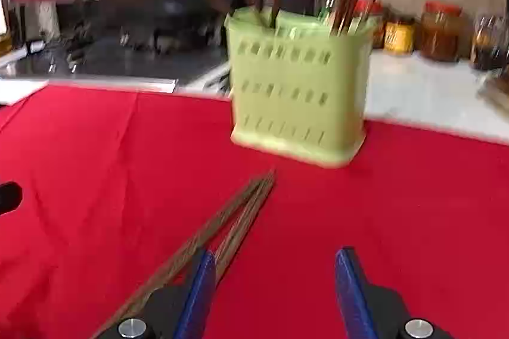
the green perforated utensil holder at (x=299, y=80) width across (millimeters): 140
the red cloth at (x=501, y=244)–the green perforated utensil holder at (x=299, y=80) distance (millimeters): 236
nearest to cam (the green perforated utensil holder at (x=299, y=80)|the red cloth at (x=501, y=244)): red cloth
